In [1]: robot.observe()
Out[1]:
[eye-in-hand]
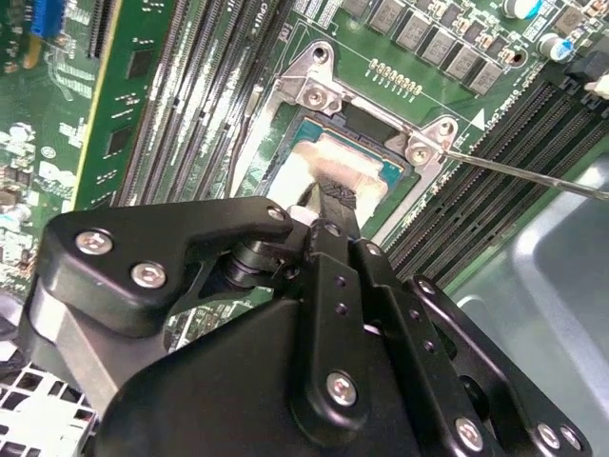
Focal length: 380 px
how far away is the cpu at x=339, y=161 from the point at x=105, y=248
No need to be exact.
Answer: about 99 mm
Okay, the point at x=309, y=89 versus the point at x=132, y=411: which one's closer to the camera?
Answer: the point at x=132, y=411
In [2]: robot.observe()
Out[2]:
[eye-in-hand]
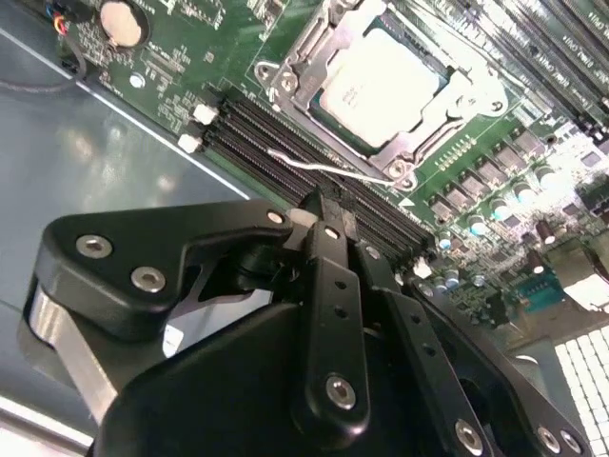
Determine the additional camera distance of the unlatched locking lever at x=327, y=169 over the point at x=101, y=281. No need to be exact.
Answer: about 142 mm
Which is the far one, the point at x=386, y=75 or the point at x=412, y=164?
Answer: the point at x=412, y=164
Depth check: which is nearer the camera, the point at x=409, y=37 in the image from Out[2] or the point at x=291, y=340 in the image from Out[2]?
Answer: the point at x=291, y=340 in the image from Out[2]
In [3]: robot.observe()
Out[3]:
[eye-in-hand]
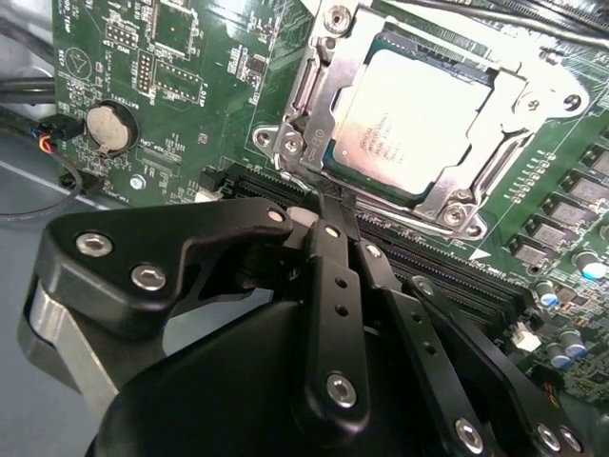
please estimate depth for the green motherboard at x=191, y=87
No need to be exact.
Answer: about 151 mm
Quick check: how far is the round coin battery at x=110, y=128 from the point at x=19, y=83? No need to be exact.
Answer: about 61 mm
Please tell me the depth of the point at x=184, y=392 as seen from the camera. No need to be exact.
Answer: about 57 mm
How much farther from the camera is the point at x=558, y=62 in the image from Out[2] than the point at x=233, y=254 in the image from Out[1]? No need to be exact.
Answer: 47 mm
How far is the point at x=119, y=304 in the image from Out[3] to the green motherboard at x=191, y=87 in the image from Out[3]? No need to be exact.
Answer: about 112 mm
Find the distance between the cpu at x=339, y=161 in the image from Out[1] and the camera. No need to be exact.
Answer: about 148 mm
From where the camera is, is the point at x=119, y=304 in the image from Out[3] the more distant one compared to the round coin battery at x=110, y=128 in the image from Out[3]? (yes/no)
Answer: no
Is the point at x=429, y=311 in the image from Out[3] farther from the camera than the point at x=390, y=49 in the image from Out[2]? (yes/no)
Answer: no
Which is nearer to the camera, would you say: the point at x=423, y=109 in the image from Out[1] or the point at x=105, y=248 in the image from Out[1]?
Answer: the point at x=105, y=248 in the image from Out[1]
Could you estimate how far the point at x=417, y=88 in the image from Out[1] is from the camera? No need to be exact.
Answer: about 138 mm
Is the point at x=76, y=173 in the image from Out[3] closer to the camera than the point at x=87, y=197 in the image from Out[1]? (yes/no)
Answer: no
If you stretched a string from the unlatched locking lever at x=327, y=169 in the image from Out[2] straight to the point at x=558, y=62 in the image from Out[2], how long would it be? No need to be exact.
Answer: about 112 mm
